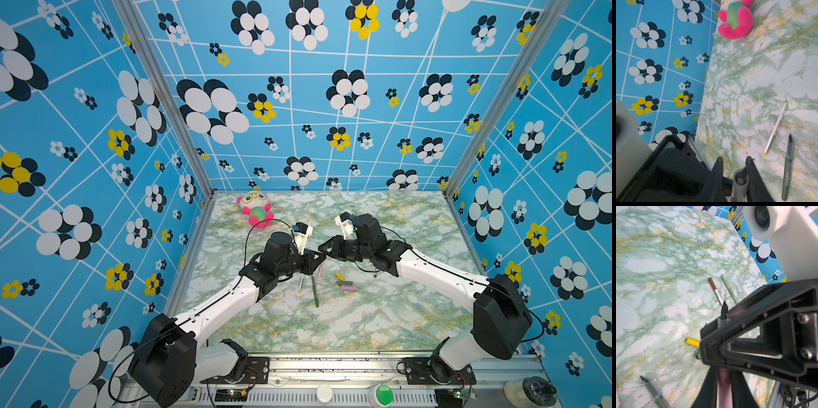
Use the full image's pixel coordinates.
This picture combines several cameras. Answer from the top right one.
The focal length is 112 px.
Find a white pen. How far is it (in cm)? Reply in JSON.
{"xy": [775, 128], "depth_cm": 25.4}
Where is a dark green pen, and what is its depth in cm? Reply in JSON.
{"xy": [787, 171], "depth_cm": 22.3}
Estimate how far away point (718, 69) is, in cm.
49.5
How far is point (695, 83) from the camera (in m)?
0.63
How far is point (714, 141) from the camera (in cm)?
45.3
